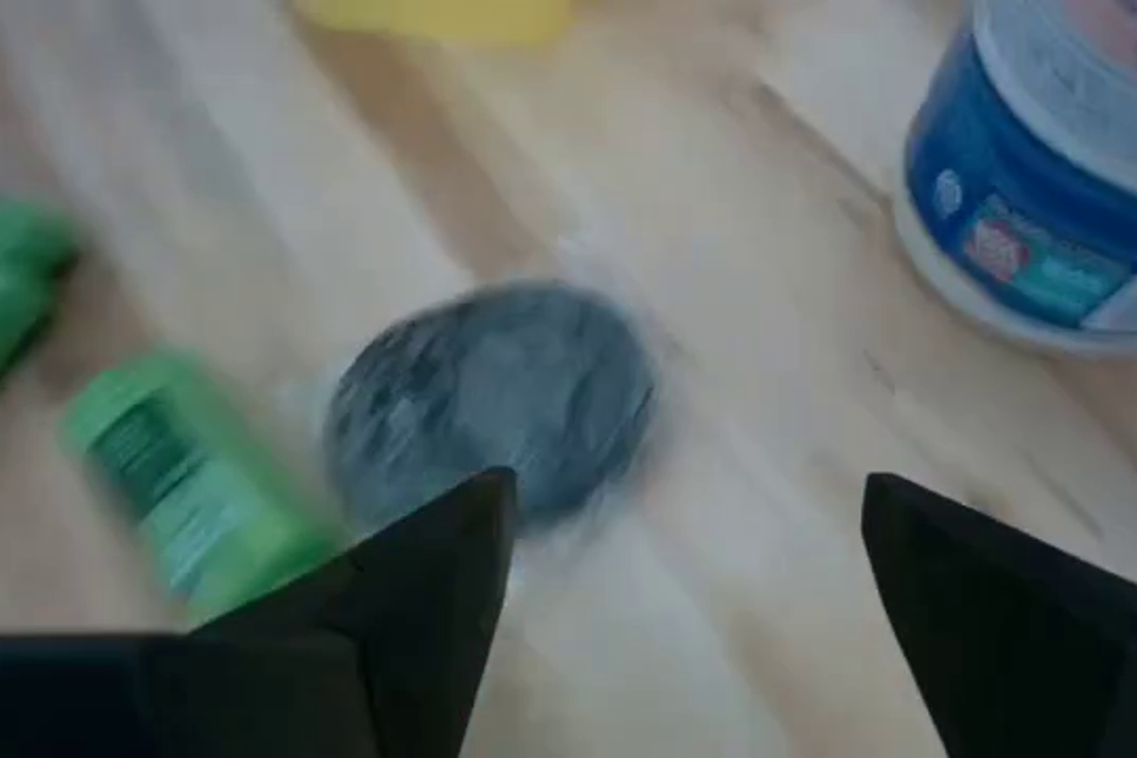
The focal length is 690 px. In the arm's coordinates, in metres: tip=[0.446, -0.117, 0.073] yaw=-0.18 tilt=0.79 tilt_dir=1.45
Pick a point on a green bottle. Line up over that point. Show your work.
Green bottle: pixel (184, 485)
Spot straight below the gripper: (678, 583)
Error right in the image ≈ -0.127 m
Error up in the image ≈ 0.020 m
Image right, in the arm's axes = (cos(yaw), sin(yaw)) = (cos(-0.18), sin(-0.18)) = (0.984, -0.179)
Image up, in the arm's axes = (-sin(yaw), cos(yaw)) = (0.179, 0.984)
Move = error right × image right + error up × image up = -0.127 × (0.984, -0.179) + 0.020 × (0.179, 0.984) = (-0.121, 0.042) m
Goal = tip + move = (0.446, -0.117) + (-0.121, 0.042) = (0.325, -0.075) m
Distance to move = √((-0.121)² + 0.042²) = 0.128 m
Lined up before the move (within 0.02 m)? 0.128 ≥ 0.02, so no
